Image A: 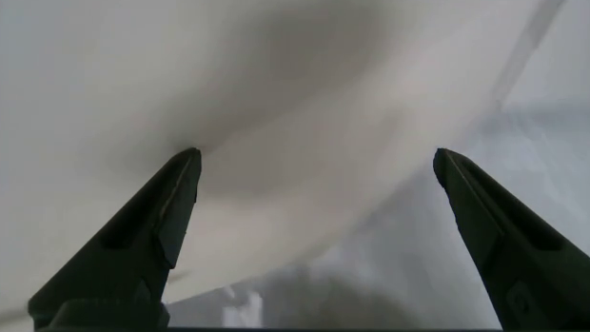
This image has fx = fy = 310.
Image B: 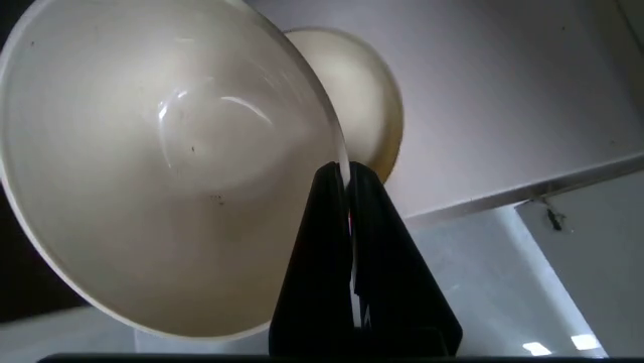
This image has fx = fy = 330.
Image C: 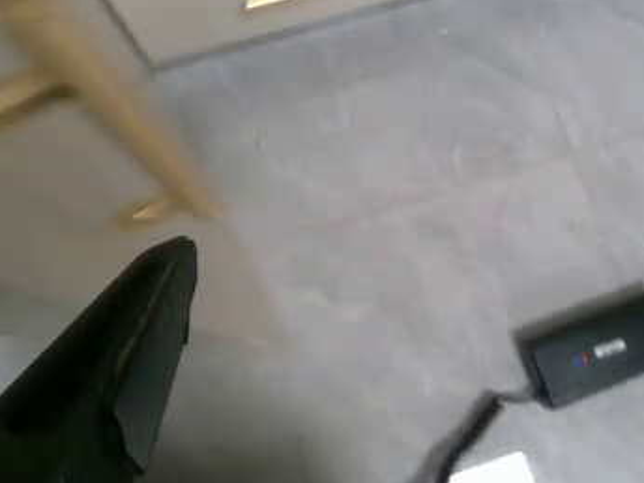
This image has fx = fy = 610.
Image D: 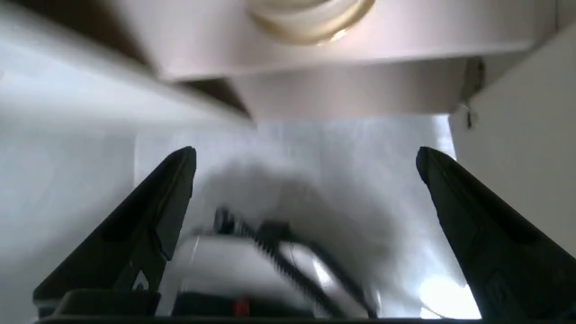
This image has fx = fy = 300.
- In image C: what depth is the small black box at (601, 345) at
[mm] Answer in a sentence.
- The image puts the small black box at (601, 345) at a depth of 750 millimeters.
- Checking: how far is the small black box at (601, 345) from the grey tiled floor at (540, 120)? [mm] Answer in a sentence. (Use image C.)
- The 3D distance between the small black box at (601, 345) and the grey tiled floor at (540, 120) comes to 327 millimeters.
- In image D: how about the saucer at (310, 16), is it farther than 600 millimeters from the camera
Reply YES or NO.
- NO
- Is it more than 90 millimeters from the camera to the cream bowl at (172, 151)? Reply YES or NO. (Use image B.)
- YES
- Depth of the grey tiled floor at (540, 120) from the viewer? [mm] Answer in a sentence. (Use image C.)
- As far as I can tell, the grey tiled floor at (540, 120) is 857 millimeters from the camera.
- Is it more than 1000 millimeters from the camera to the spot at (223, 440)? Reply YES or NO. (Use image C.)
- NO
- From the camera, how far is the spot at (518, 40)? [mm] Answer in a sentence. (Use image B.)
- The spot at (518, 40) lies at roughly 214 millimeters from the camera.
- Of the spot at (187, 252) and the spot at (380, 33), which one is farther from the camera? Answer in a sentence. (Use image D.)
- Between the spot at (380, 33) and the spot at (187, 252), the more distant from the lens is the spot at (187, 252).
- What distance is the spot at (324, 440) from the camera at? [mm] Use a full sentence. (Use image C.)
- The distance from the camera to the spot at (324, 440) comes out to 785 millimeters.
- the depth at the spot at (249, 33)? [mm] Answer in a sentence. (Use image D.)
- From where the picture was taken, the spot at (249, 33) is about 329 millimeters away.
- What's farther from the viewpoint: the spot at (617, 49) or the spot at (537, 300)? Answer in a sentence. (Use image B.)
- Depth comparison of the spot at (617, 49) and the spot at (537, 300): the farther is the spot at (537, 300).
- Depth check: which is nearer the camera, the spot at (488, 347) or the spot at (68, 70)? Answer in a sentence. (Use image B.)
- Out of the spot at (488, 347) and the spot at (68, 70), closest to the camera is the spot at (68, 70).
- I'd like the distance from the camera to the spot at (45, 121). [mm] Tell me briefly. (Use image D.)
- The depth of the spot at (45, 121) is 564 millimeters.
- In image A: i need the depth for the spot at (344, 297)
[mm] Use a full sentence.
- The distance from the camera to the spot at (344, 297) comes out to 685 millimeters.
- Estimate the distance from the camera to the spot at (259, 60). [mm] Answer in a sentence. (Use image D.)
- From the lens, the spot at (259, 60) is about 324 millimeters away.
